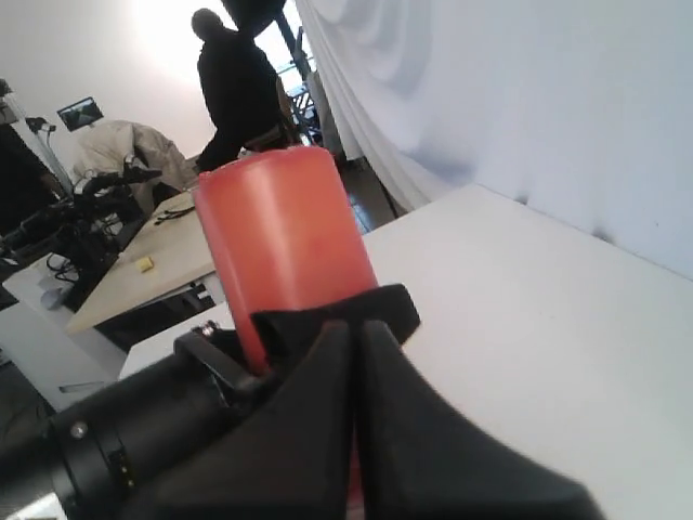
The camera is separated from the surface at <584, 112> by 55.0 centimetres.
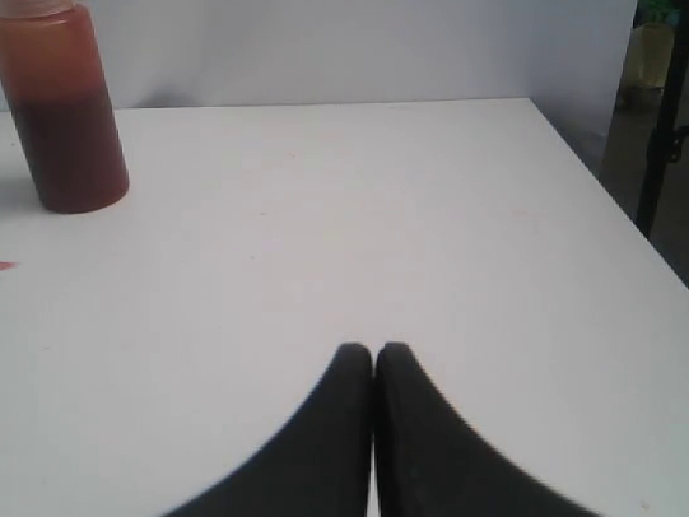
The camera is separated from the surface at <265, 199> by 52.8 centimetres.
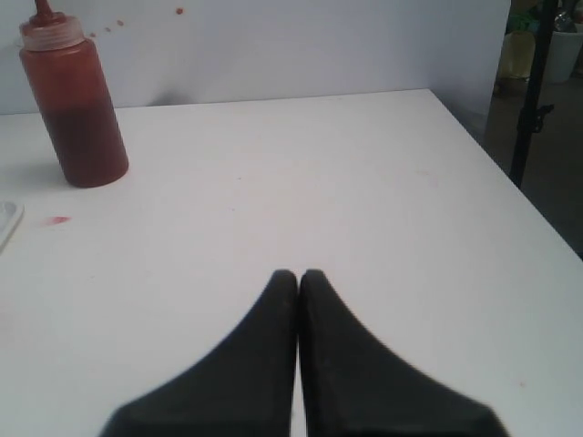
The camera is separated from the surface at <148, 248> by 41.6 centimetres.
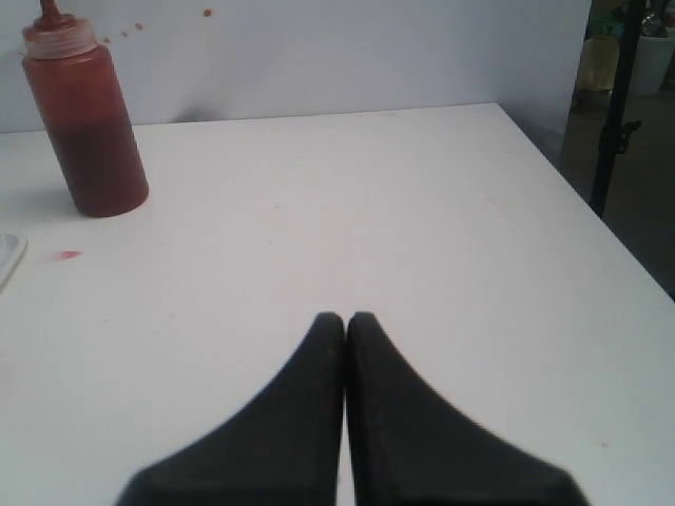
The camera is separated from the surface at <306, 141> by 63.2 centimetres.
